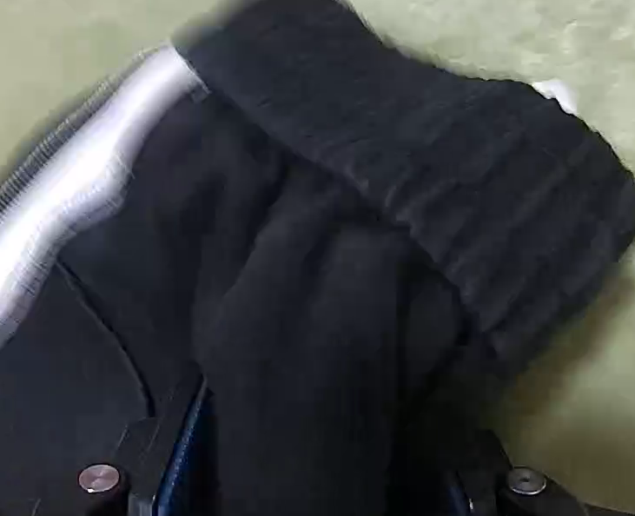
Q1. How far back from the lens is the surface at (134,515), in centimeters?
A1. 7 cm

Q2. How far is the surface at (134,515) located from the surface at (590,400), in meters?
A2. 0.11 m

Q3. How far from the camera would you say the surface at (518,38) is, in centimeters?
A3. 18 cm

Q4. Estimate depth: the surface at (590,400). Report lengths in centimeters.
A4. 12 cm

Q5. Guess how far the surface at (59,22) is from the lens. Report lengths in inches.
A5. 13 in

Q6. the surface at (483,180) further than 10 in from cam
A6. no

